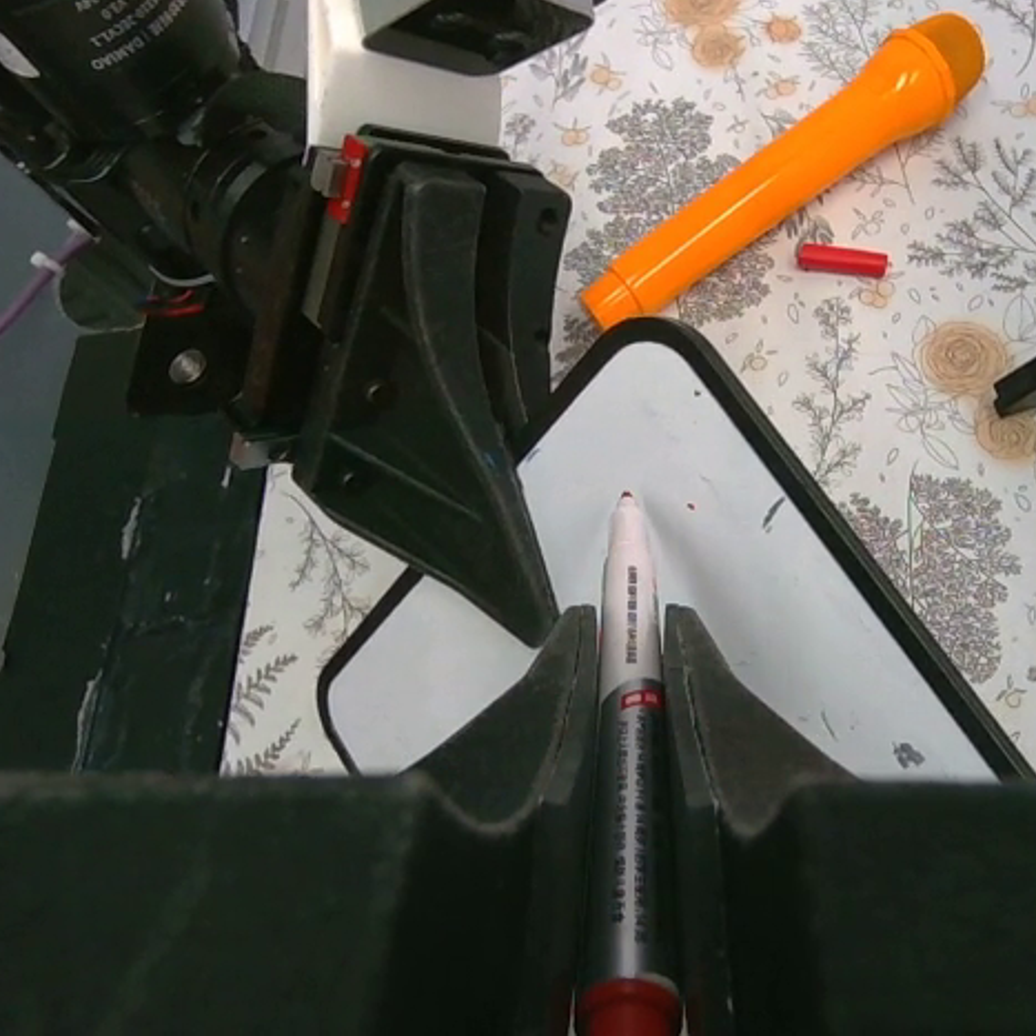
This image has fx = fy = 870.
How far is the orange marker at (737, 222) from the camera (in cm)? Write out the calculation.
True size ≈ 22.7 cm
Edges: (610, 327), (975, 30)
Size in pixels = √((975 - 610)² + (327 - 30)²) = 471 px
Distance = focal length × true size / size in pixels = 870 × 22.7 / 471 = 41.9 cm
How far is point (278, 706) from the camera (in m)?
0.379
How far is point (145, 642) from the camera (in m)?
0.403
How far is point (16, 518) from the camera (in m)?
0.439
